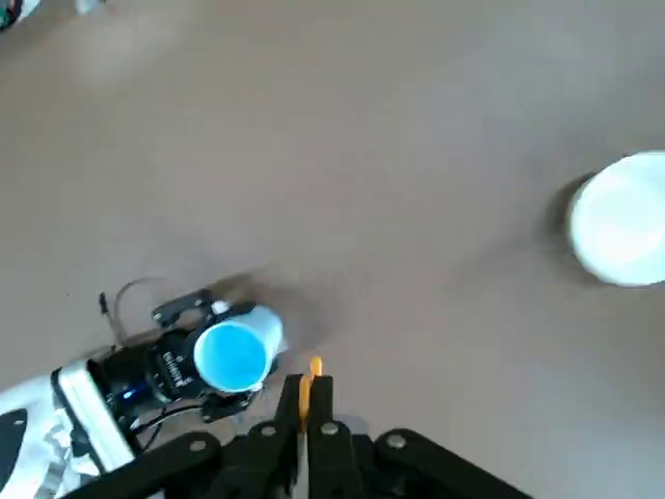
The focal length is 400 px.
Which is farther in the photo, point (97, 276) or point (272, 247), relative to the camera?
point (97, 276)

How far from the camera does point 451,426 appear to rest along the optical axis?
18.59 inches

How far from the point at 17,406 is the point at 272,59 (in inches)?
17.88

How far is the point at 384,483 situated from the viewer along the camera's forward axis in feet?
0.328

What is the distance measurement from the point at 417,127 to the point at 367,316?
21.5cm

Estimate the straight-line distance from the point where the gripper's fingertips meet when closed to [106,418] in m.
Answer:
0.305

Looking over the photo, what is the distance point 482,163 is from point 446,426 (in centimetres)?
30.5

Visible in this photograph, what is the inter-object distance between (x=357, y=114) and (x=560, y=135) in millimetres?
207

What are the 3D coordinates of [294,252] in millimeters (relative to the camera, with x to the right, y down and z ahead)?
(-45, 1, 463)

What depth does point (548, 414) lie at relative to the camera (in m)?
0.454

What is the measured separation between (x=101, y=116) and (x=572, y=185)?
0.528 metres

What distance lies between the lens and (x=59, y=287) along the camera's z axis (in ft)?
1.680

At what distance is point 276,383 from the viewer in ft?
1.614

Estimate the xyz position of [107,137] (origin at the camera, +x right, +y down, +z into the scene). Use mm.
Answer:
(-267, -134, 471)

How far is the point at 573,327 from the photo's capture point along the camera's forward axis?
43.4 centimetres

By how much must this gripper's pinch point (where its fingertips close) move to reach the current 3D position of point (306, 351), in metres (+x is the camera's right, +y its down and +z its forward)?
(-0.025, 0.066, 0.325)

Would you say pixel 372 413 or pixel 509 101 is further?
pixel 372 413

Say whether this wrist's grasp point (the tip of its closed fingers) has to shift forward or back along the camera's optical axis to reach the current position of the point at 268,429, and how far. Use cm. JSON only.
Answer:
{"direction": "back", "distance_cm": 4.8}

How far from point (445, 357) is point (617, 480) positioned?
240 millimetres

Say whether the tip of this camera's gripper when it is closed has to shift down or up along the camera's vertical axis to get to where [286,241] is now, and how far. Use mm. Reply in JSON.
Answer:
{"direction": "up", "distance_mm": 66}

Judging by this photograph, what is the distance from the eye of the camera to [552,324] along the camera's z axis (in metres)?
0.436

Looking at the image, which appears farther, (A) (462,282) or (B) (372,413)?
(B) (372,413)

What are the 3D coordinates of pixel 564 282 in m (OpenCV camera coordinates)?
(0.246, 0.033, 0.426)

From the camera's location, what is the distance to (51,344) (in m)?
0.528

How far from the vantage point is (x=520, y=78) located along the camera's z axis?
0.401 m
